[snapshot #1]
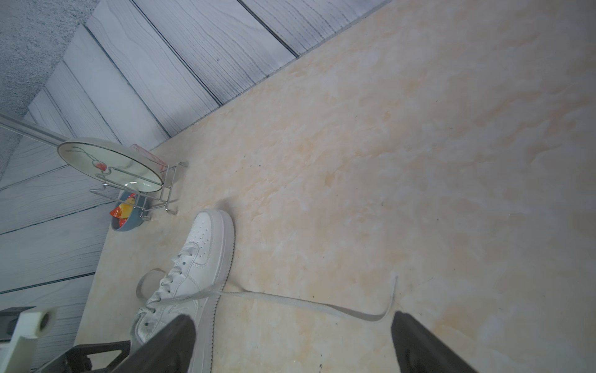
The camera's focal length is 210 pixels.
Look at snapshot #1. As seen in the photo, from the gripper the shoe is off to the left.
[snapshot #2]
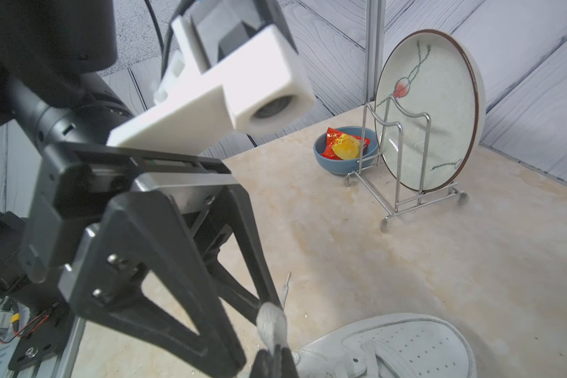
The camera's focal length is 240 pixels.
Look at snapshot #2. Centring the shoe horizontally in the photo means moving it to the left.
